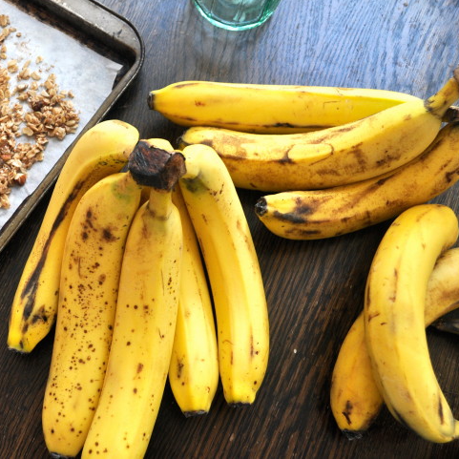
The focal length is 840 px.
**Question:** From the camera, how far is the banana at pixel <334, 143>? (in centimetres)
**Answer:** It's roughly 53.8 centimetres from the lens.

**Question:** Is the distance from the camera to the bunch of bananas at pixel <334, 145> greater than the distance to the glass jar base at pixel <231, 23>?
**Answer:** No.

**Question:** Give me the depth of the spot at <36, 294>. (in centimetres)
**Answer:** 53.5 centimetres, roughly.

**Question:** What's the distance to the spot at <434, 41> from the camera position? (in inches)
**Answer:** I'd say 25.4 inches.

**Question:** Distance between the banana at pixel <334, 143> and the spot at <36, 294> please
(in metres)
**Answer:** The distance is about 0.214 metres.

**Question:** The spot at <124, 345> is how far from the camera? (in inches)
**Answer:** It's 19.5 inches away.

